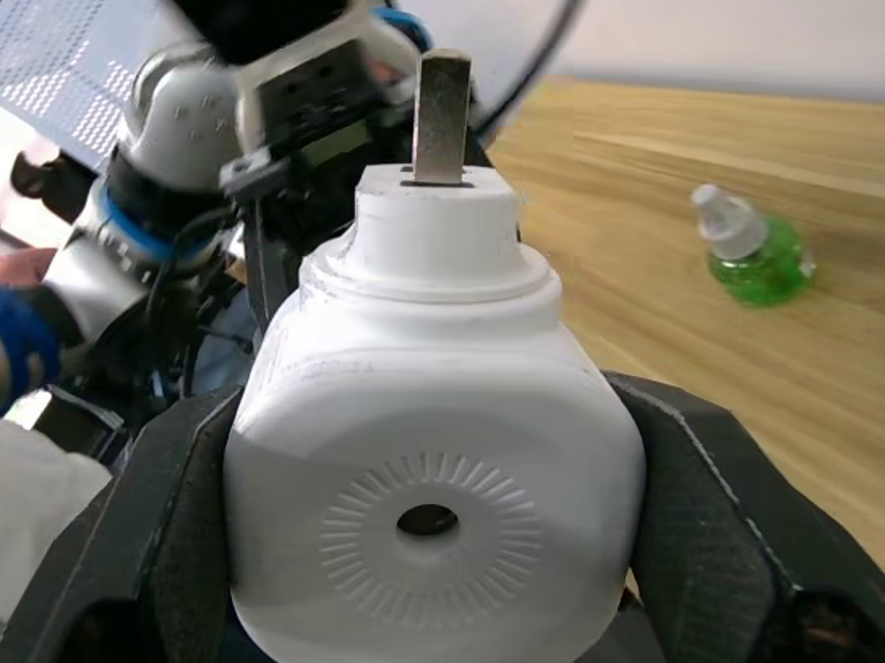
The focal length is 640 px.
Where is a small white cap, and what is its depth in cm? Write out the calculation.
Position in the image: (731, 227)
Endpoints: (694, 192), (755, 252)
Apparent span = sqrt((755 - 694)^2 + (252 - 192)^2) = 86 px
Actual span: about 4.7 cm
Depth = focal length * actual span / apparent span = 640 * 4.7 / 86 = 35.0 cm
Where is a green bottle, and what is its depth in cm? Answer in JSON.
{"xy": [761, 260], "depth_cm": 33.4}
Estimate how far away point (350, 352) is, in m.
0.076
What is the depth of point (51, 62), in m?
1.034
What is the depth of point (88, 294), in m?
0.320
